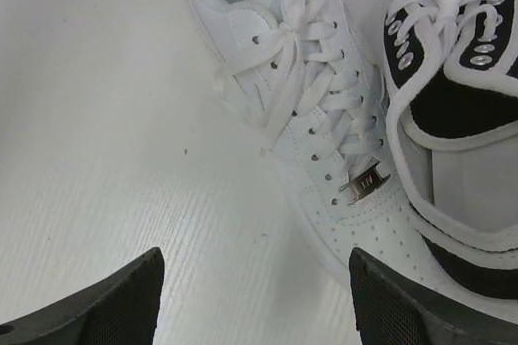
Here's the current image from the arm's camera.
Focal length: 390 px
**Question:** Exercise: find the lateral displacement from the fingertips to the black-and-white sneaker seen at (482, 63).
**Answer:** 10.2 centimeters to the right.

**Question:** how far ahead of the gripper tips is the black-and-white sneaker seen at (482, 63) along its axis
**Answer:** Approximately 7.8 centimeters.

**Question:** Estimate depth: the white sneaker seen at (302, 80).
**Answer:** Approximately 18.4 centimeters.

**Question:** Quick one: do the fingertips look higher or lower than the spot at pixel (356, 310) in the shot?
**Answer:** Higher.

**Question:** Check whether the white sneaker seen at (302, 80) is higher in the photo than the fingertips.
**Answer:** Yes.

